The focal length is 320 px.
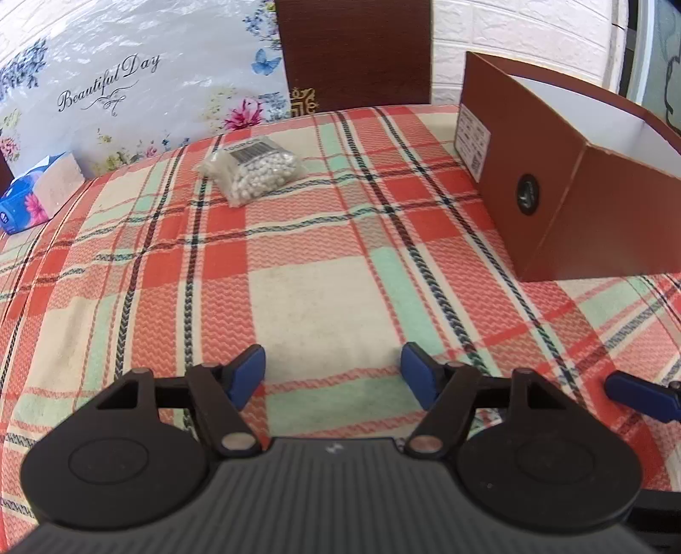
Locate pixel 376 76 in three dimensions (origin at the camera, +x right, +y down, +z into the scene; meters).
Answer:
(0.063, -0.277, 0.373)

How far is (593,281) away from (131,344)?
0.330m

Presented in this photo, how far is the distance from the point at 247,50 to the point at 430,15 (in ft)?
0.836

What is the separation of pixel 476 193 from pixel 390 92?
0.241 metres

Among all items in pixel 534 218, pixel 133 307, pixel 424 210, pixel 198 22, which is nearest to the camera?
pixel 534 218

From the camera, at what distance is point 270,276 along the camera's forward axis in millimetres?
203

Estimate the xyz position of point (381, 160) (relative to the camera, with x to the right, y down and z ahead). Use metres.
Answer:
(0.049, -0.113, 0.292)

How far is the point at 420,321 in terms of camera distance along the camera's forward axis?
174 mm

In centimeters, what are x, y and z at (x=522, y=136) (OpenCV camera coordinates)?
(12.3, -9.0, 16.3)

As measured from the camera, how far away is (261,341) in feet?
0.559

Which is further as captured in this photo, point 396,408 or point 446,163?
point 446,163

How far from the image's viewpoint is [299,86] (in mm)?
368

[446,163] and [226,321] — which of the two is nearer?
[226,321]

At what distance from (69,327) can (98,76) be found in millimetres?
338

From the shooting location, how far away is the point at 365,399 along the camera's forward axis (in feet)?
0.478

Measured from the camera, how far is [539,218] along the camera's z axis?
0.519 feet

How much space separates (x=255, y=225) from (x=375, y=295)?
11.1cm

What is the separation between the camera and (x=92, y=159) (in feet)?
1.149

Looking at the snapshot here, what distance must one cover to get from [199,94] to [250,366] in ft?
1.248

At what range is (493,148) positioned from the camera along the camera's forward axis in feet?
0.684

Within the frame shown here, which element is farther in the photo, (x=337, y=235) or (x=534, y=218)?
(x=337, y=235)

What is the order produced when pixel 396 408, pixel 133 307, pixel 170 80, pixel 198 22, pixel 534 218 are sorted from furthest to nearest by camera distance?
pixel 170 80 → pixel 198 22 → pixel 133 307 → pixel 534 218 → pixel 396 408

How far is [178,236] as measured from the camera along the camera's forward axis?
233 mm
